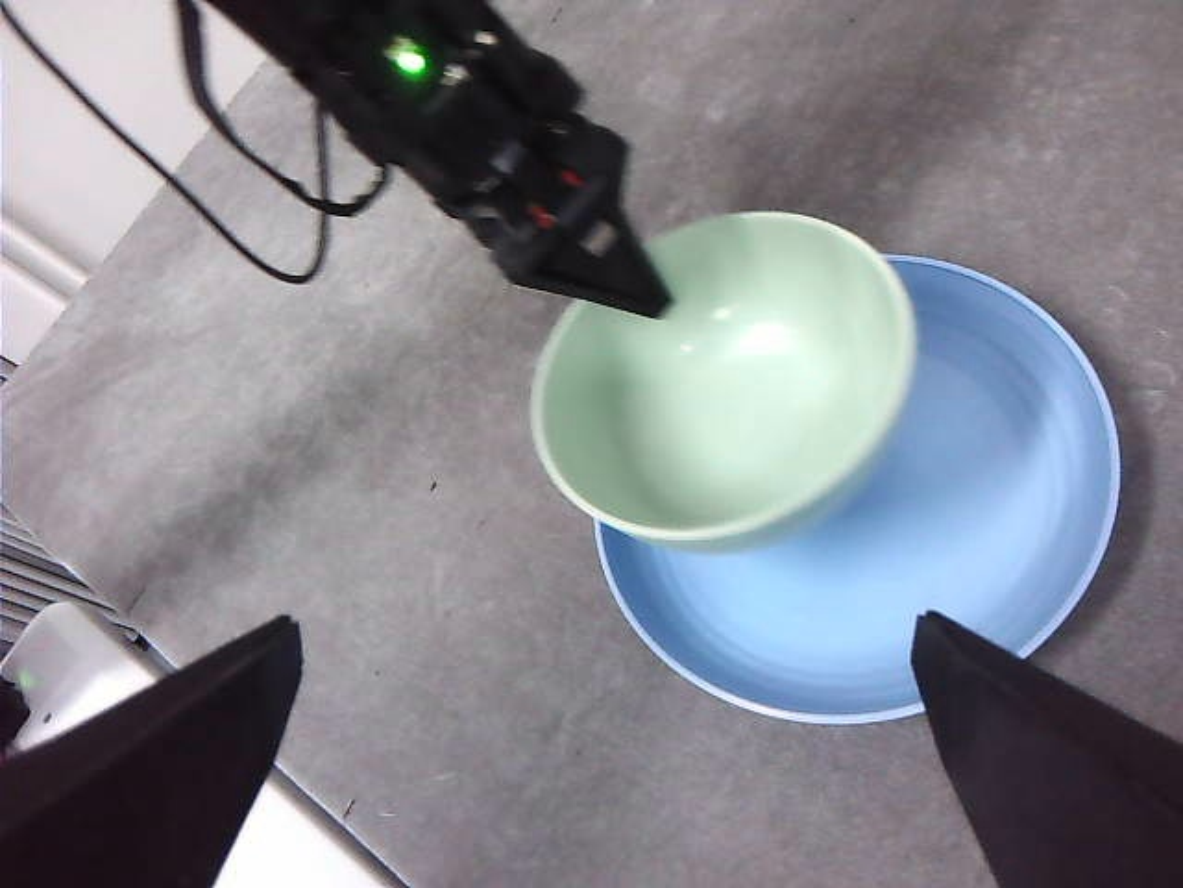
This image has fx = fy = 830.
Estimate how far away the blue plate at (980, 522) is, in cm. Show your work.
Real size ≈ 18.3 cm
Edges: (706, 689), (1076, 348)
Size in pixels = √((1076 - 706)² + (689 - 348)²) = 503 px
Depth = focal length · real size / size in pixels = 830 · 18.3 / 503 = 30.2 cm
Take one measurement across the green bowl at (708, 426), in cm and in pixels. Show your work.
Real size ≈ 13.6 cm
Edges: (578, 506), (885, 259)
Size in pixels = √((885 - 578)² + (506 - 259)²) = 394 px
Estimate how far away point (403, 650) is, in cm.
39.7
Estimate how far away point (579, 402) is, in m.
0.33
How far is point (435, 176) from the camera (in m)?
0.27
